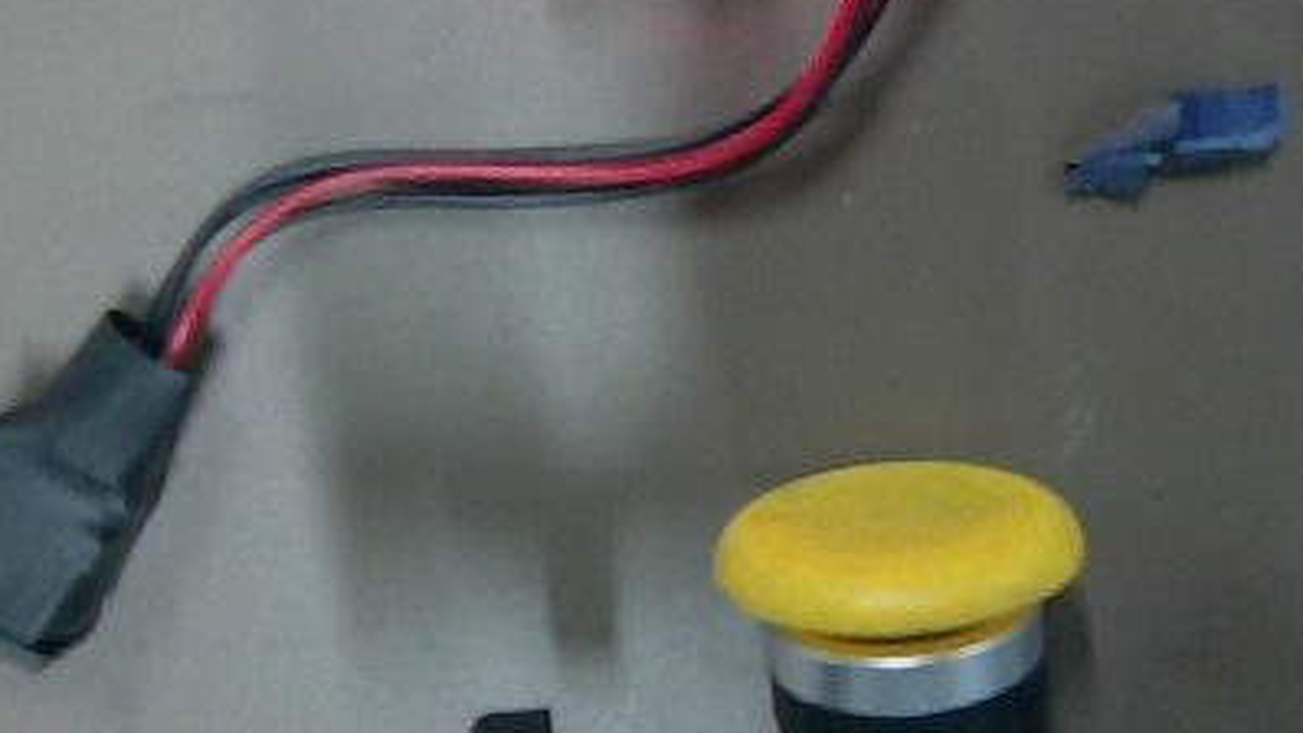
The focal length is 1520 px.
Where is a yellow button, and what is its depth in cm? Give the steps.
Position in the image: (872, 548)
Opposite edges: (718, 549), (1082, 549)
Span in the image = 1082 - 718 = 364 px
Physical span ≈ 3.7 cm
Distance = focal length × physical span / span in the image = 1520 × 3.7 / 364 = 15.5 cm
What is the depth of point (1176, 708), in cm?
18.3
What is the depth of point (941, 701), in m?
0.150
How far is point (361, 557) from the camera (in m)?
0.178
